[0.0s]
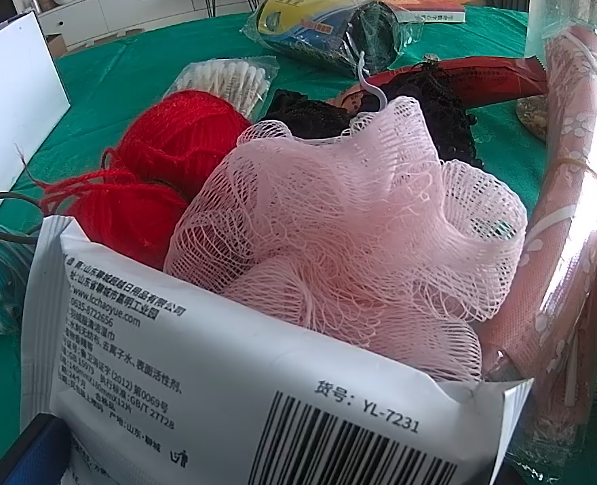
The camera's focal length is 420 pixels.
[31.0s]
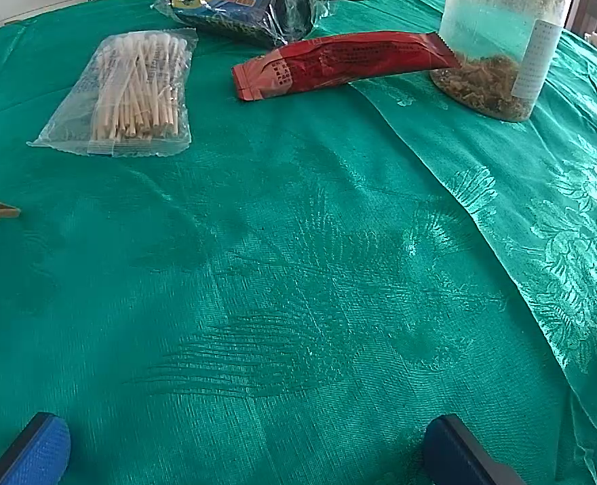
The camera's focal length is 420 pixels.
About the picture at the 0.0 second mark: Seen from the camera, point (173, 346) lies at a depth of 2.5 inches.
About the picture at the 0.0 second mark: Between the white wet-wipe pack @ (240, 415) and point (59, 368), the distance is 1.7 inches.
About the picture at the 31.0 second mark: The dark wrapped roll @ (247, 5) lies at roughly 10.4 inches from the camera.
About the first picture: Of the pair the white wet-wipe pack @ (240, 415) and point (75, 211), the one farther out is point (75, 211).
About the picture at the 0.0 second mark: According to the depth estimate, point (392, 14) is 10.6 inches from the camera.
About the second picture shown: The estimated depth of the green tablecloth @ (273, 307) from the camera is 5.4 inches.
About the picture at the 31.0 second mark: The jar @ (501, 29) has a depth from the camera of 8.5 inches.
